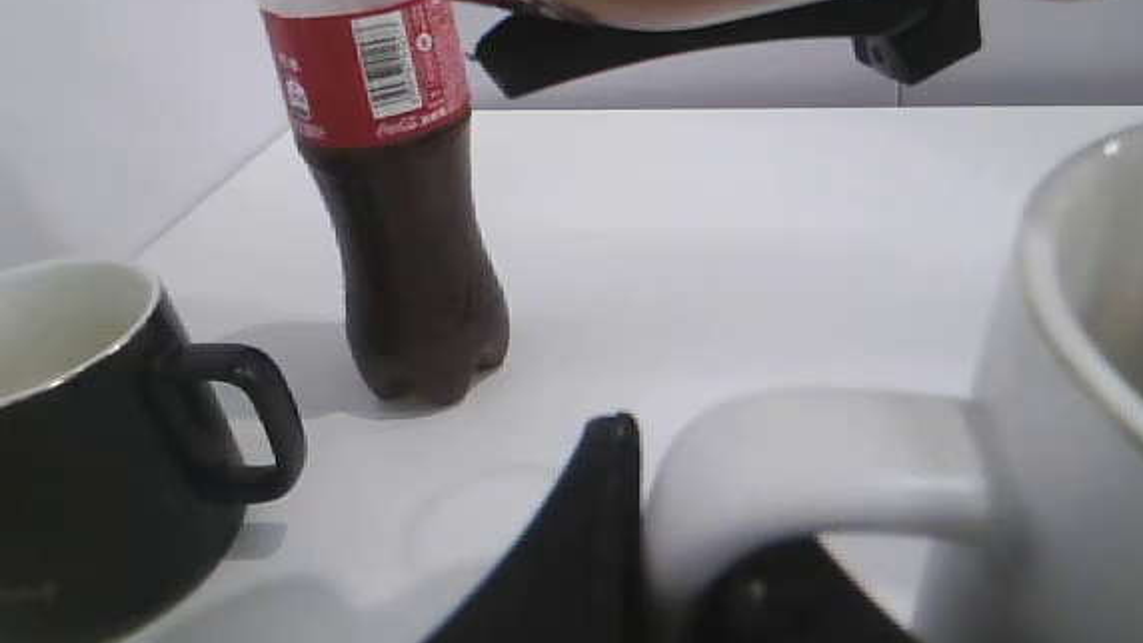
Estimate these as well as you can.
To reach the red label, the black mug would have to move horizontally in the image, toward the right.
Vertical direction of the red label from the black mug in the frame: up
